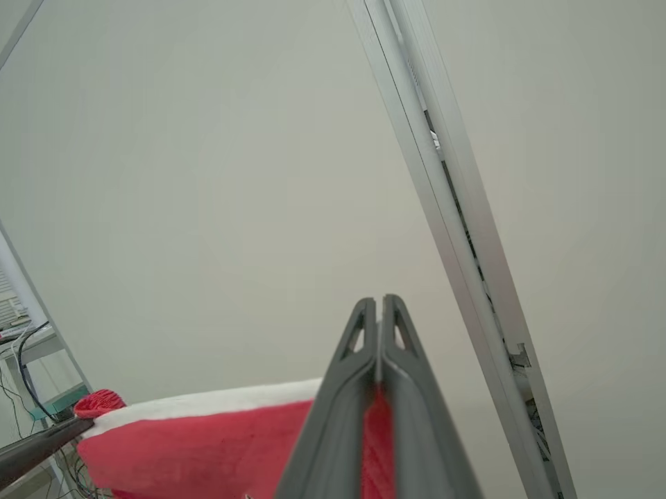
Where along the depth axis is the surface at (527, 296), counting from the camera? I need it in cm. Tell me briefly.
The surface at (527, 296) sits about 37.8 centimetres away.
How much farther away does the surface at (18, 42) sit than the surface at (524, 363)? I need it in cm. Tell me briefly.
Roughly 23.3 centimetres farther from the camera.
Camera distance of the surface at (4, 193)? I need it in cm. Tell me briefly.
Approximately 79.4 centimetres.
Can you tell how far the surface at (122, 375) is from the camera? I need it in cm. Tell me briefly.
I'd estimate 79.1 centimetres.
